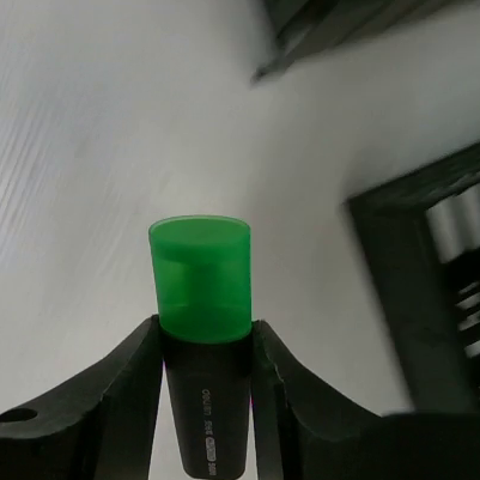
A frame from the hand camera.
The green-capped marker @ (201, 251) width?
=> 2.5 centimeters wide.
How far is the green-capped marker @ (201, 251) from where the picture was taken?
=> I'd say 11.2 centimeters.
